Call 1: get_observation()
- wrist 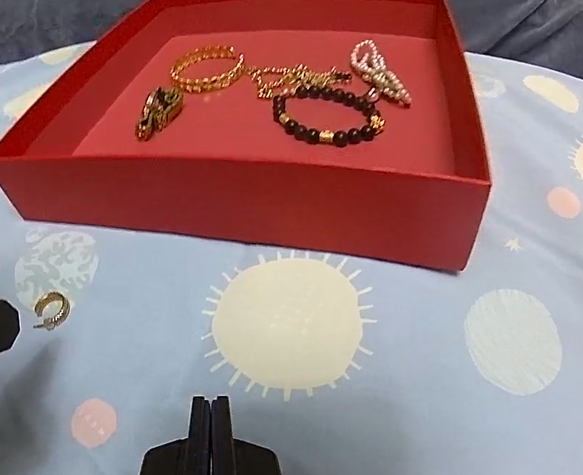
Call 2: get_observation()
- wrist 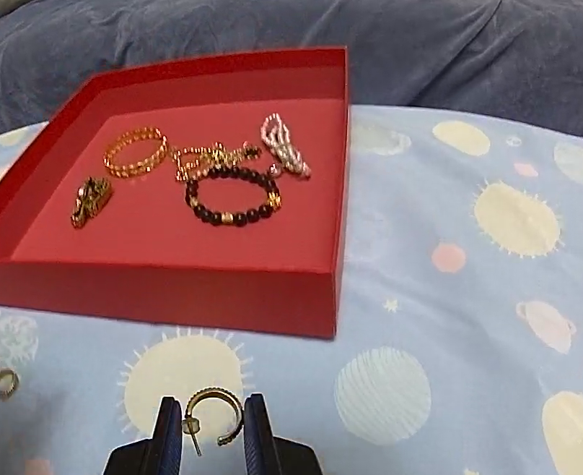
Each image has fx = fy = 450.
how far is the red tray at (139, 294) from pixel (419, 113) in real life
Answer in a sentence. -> Measured in 3D, the distance from pixel (419, 113) to the red tray at (139, 294) is 27.4 cm.
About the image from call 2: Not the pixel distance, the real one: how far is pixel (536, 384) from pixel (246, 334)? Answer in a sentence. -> Pixel (536, 384) and pixel (246, 334) are 15.0 cm apart.
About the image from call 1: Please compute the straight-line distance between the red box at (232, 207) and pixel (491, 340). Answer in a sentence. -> A string stretched from the red box at (232, 207) to pixel (491, 340) would measure 12.0 cm.
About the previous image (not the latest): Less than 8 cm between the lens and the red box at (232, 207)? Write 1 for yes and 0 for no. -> 0
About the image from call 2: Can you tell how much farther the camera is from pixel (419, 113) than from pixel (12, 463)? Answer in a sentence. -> Pixel (419, 113) is more remote from the camera than pixel (12, 463) by 18.9 cm.
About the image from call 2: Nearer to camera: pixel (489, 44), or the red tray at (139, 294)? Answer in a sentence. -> Depth-wise, of pixel (489, 44) and the red tray at (139, 294), the nearer is the red tray at (139, 294).
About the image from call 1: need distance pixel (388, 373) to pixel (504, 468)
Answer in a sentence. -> The direct distance between pixel (388, 373) and pixel (504, 468) works out to 5.8 cm.
